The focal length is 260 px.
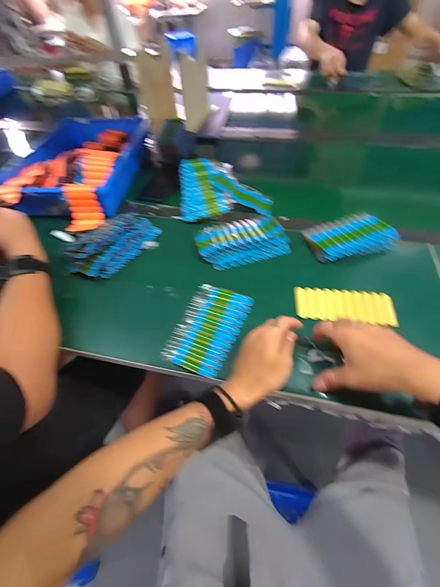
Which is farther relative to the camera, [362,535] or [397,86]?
[397,86]

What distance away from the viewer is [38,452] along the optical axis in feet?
1.977

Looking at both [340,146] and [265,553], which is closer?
[265,553]

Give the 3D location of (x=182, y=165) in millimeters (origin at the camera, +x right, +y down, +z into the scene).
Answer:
(-91, -313, 636)

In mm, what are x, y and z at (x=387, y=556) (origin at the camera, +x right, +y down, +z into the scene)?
(272, 428, 418)

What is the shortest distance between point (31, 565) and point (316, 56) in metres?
1.660

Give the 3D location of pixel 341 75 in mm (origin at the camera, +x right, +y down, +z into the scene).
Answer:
(522, -933, 1103)

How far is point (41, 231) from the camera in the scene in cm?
59.3

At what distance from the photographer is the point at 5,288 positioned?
1.351 feet

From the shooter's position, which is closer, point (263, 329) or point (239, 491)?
point (263, 329)

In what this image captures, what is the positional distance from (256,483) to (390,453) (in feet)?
1.261

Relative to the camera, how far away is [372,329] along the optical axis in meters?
0.328

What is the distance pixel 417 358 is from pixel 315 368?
12.8cm

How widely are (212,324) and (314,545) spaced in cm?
38.4

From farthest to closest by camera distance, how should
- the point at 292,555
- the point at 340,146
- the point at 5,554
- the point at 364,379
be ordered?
the point at 340,146, the point at 292,555, the point at 364,379, the point at 5,554

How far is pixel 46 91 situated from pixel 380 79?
5.217 ft

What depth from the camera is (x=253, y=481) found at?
506mm

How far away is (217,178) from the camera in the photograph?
60.1 centimetres

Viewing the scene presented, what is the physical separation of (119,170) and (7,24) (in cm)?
221.8

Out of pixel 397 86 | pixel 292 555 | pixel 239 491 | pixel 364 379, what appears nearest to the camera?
pixel 364 379

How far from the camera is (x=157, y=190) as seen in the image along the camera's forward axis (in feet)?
2.718

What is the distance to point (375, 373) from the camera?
294 mm

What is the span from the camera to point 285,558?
40.1 cm
